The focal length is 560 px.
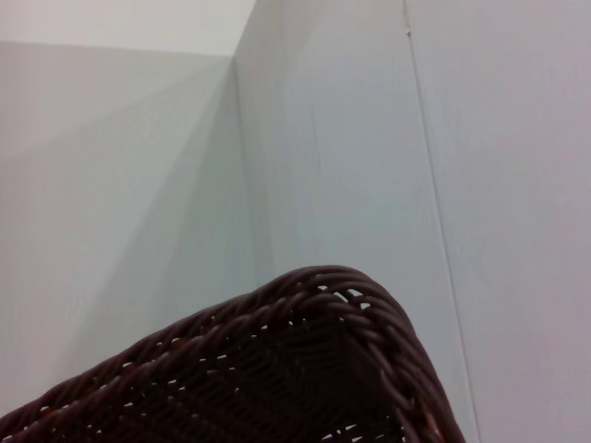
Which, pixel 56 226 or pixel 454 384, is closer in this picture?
pixel 454 384

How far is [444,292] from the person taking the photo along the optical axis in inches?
26.86

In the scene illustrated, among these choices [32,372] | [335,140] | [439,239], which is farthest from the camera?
[32,372]

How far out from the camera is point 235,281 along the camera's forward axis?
135.8 cm

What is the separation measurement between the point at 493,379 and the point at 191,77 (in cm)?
112.3

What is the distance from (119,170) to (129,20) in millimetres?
369

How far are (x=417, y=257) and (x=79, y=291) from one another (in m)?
0.823

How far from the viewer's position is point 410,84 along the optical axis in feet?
2.554

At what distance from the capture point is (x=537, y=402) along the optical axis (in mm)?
564

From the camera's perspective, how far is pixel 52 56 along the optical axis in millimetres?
1351

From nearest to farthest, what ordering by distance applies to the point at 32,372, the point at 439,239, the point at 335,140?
the point at 439,239 → the point at 335,140 → the point at 32,372

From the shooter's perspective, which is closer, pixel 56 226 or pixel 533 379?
pixel 533 379

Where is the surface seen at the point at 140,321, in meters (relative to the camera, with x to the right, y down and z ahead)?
(-0.362, 0.222, 1.263)

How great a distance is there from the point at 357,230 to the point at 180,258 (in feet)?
1.943

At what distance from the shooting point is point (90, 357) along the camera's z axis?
3.974ft

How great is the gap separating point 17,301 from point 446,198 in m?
0.948

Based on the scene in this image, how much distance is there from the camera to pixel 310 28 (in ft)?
3.607

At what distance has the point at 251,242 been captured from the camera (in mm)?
1384

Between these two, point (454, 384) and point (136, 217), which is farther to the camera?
point (136, 217)

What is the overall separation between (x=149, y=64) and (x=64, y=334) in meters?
0.689

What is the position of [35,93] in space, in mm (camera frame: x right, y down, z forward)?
(-621, -301, 1317)

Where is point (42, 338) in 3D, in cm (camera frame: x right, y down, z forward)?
(-54.7, 24.4, 119.4)

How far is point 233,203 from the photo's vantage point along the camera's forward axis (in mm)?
1413
